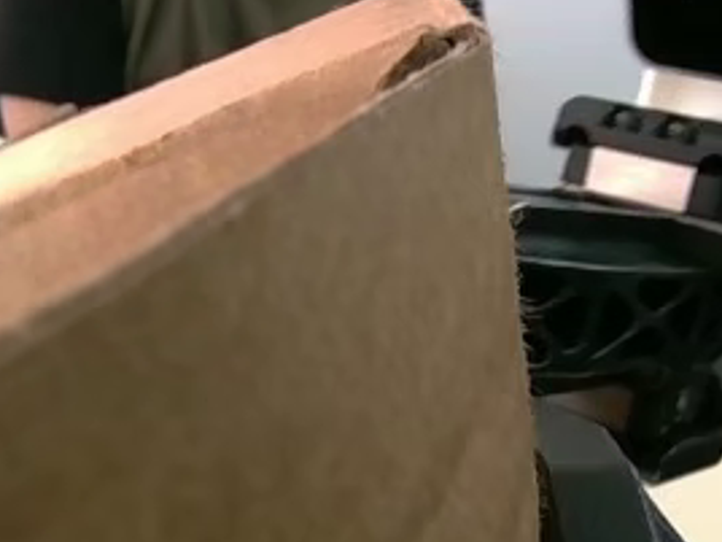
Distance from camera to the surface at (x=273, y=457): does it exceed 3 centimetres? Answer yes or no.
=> Yes
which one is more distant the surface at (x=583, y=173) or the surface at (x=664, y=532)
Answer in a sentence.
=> Measured from the camera, the farther of the surface at (x=583, y=173) and the surface at (x=664, y=532) is the surface at (x=583, y=173).
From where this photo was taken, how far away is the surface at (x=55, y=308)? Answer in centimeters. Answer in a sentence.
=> The distance between the lens and the surface at (x=55, y=308) is 4.9 centimetres.
